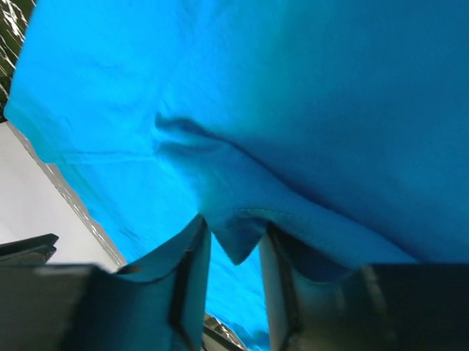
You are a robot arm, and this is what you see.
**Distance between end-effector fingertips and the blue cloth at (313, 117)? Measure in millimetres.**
71 millimetres

